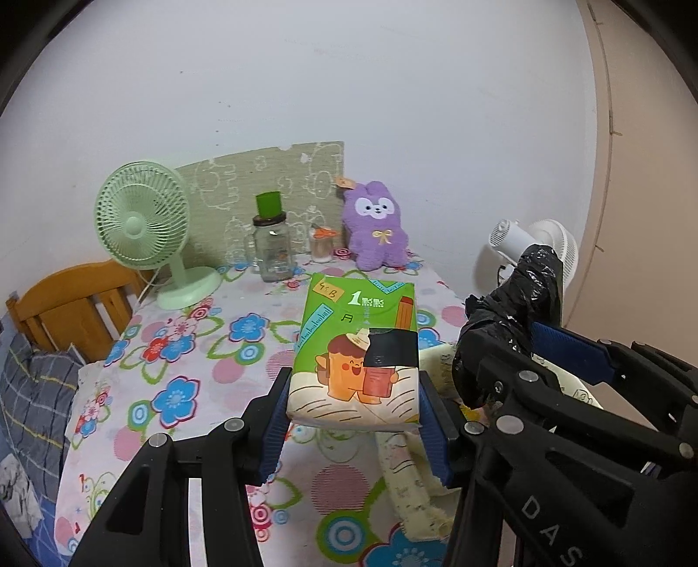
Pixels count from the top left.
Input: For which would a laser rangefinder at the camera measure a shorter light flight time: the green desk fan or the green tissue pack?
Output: the green tissue pack
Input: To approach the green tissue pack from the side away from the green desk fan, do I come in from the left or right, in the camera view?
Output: right
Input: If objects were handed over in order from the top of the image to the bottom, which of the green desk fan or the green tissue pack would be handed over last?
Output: the green tissue pack
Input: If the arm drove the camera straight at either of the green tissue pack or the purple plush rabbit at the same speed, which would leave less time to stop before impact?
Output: the green tissue pack
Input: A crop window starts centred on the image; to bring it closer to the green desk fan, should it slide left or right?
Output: left
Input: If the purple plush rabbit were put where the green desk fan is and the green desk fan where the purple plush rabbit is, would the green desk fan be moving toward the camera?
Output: no
